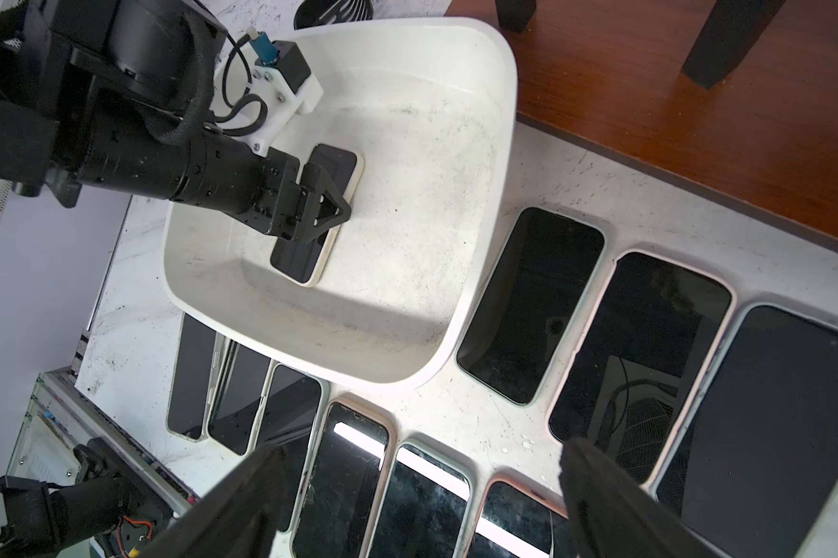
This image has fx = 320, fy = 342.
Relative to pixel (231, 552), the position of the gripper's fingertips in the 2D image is higher.
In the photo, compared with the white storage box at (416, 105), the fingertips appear lower.
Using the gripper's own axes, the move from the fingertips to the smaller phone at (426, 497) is 0 centimeters to the right, 19 centimeters down and 10 centimeters forward.
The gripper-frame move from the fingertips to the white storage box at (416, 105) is 1 centimeter to the left, 9 centimeters up and 32 centimeters forward.
